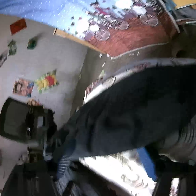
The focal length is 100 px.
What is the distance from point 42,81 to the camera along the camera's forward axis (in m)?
1.553

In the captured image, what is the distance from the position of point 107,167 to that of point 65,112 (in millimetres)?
1758

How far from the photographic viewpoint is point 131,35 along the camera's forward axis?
0.582 metres

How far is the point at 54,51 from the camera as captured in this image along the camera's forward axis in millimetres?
1588

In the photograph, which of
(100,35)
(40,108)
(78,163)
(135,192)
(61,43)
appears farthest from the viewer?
(61,43)

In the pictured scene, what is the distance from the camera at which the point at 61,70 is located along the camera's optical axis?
170.3cm

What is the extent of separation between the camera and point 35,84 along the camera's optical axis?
58.82 inches

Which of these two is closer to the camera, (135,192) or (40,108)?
(135,192)

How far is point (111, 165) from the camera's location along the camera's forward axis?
0.141 meters

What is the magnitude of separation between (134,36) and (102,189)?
2.563ft

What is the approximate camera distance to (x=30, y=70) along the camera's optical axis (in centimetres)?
142.0

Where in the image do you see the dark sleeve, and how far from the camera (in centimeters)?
(149,110), 9.8 centimeters

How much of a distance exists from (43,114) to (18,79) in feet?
3.220

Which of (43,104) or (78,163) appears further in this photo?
(43,104)

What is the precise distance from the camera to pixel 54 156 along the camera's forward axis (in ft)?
0.251

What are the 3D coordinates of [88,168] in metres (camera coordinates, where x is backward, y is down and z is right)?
(-0.203, 0.163, -0.024)

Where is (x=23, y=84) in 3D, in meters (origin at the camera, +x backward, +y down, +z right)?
(-1.385, -0.256, -1.222)
